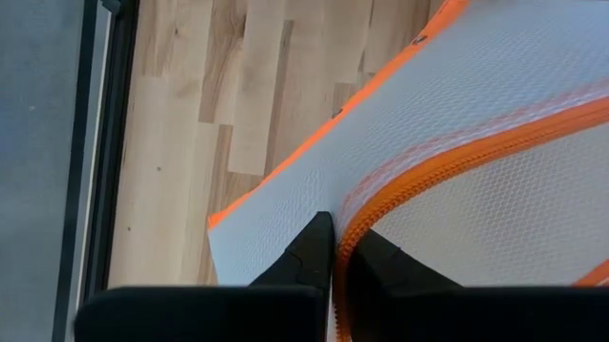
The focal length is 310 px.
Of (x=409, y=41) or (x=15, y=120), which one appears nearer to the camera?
(x=409, y=41)

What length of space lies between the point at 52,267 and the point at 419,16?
1880mm

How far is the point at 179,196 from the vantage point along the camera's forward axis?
0.361 m

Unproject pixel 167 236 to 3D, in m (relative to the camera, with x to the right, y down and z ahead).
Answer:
(-0.161, 0.077, 0.364)

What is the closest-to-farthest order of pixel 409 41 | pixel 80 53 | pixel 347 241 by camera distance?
pixel 347 241, pixel 409 41, pixel 80 53

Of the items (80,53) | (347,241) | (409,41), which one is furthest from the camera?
(80,53)

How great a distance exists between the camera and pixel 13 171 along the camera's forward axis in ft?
5.028

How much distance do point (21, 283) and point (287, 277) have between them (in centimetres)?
208.0

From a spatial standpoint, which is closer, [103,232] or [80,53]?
[103,232]

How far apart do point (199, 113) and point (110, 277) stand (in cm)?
23.2

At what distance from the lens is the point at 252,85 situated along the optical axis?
345 millimetres

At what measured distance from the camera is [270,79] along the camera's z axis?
0.341 meters

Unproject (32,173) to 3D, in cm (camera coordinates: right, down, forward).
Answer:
(-133.7, 1.2, 151.2)

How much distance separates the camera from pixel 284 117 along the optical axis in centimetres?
33.7

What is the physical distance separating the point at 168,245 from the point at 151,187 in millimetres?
72

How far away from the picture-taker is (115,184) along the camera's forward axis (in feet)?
1.225

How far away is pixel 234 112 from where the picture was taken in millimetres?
348

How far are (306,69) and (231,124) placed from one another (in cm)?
10.2

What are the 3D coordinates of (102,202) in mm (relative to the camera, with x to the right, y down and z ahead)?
(-240, 37, 366)

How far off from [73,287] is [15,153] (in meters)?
1.658

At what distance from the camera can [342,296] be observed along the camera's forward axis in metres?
0.085

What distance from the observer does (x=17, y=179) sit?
1.528 m

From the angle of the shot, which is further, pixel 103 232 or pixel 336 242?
pixel 103 232
